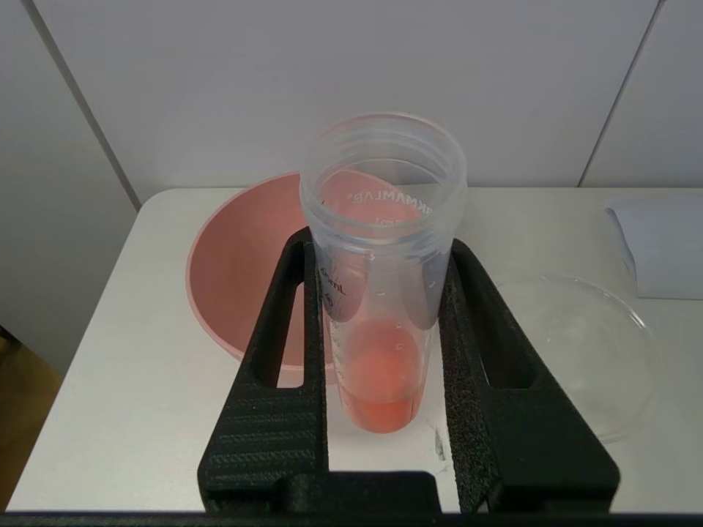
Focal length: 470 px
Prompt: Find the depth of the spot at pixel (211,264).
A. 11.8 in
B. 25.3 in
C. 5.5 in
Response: A

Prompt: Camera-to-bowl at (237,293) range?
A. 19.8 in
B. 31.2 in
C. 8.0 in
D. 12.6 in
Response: D

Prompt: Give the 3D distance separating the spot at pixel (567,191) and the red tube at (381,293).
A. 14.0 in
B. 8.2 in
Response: A

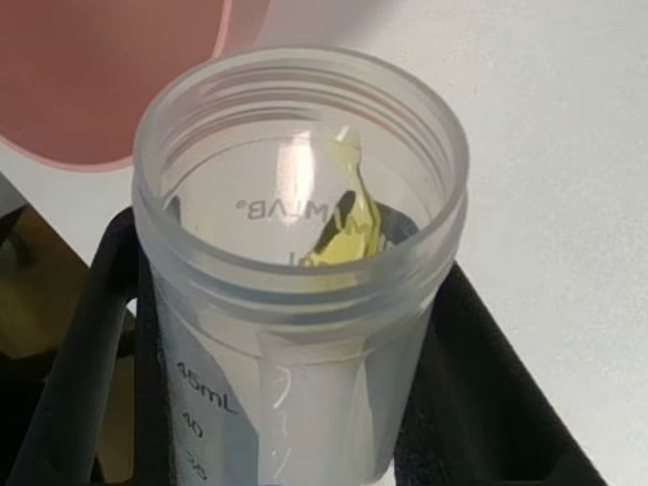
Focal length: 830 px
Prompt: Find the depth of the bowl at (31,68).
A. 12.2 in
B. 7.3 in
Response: A

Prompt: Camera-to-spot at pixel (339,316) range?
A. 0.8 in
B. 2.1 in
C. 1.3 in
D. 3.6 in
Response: D

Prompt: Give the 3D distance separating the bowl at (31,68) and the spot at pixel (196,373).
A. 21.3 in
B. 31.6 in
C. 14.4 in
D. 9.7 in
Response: D

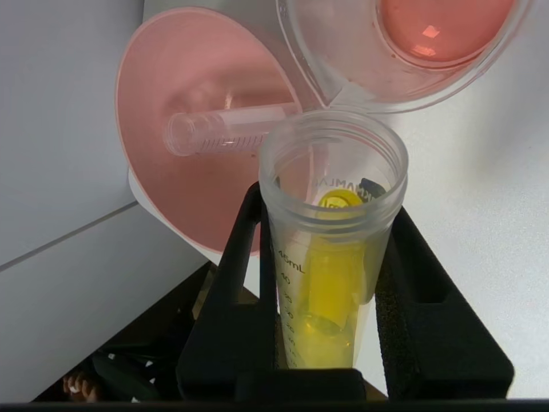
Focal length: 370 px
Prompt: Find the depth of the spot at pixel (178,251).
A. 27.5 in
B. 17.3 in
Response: A

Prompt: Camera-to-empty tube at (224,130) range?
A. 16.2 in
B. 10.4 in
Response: B

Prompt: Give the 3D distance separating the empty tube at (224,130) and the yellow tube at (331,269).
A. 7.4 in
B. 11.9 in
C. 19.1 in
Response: A

